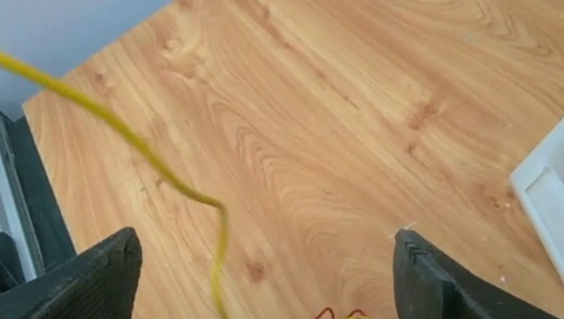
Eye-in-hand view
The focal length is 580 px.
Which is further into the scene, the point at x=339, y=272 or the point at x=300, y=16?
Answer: The point at x=300, y=16
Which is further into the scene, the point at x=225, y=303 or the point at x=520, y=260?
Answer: The point at x=225, y=303
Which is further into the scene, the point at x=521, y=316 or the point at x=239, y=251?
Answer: The point at x=239, y=251
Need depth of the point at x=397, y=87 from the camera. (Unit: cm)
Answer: About 45.6 cm
